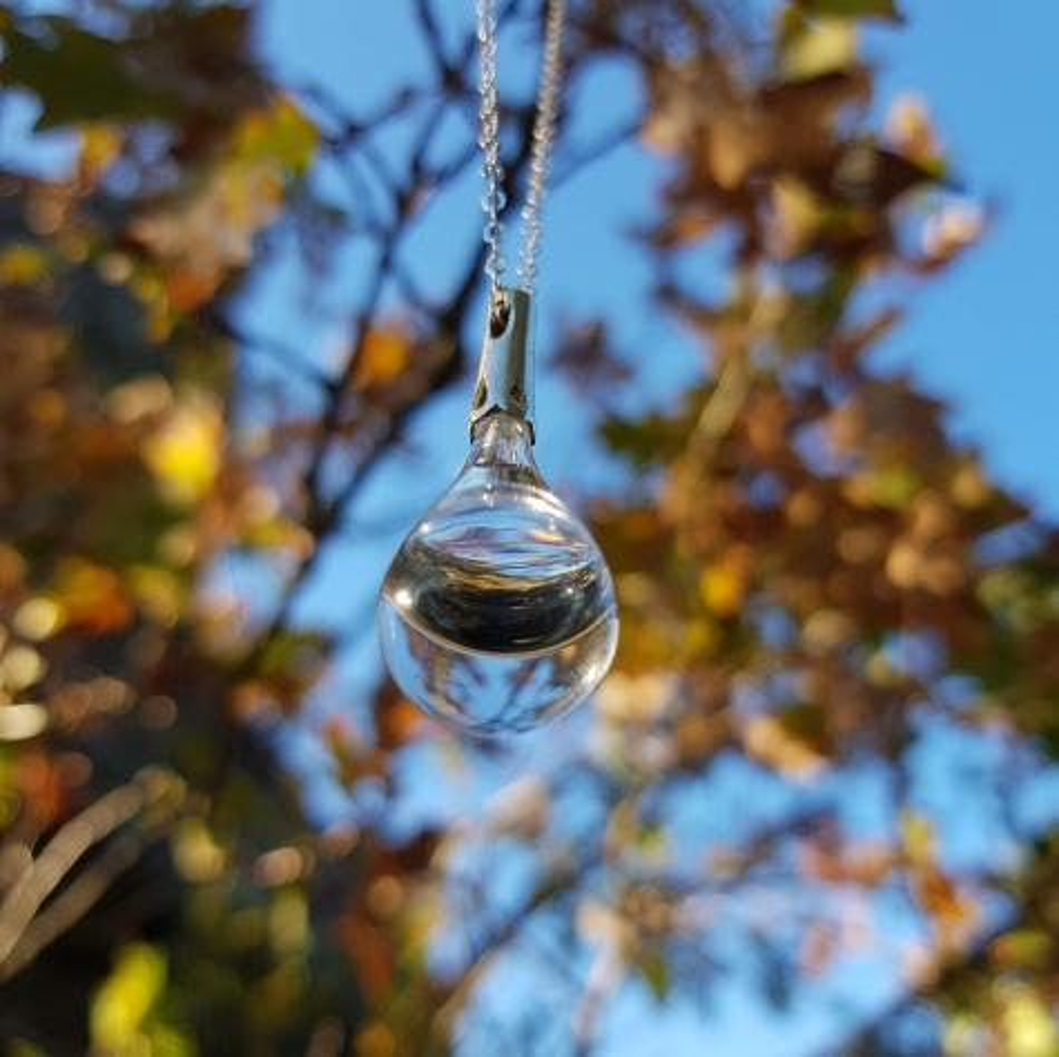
**Question:** What is the distance between the glass teardrop pendant seen at [500, 576] and the metal pendant cap seen at [507, 362], measured point to point? Report lengths in cm.
**Answer:** 2 cm or so.

**Question:** Estimate the distance from the camera to the metal pendant cap. Report lengths in cm.
**Answer:** Its depth is about 12 cm.

**Question:** Looking at this photo, what's the depth of the glass teardrop pendant? Report lengths in cm.
**Answer:** Looks like 10 cm.

**Question:** camera to the surface at [489, 444] distance pls
Report lengths in cm.
**Answer:** The depth is 12 cm.

**Question:** Estimate how far from the lens the surface at [487, 598] is. Report lengths in cm.
**Answer:** Looks like 10 cm.

**Question:** What's the camera's distance to the surface at [478, 542]? Report lengths in cm.
**Answer:** Estimated at 10 cm.

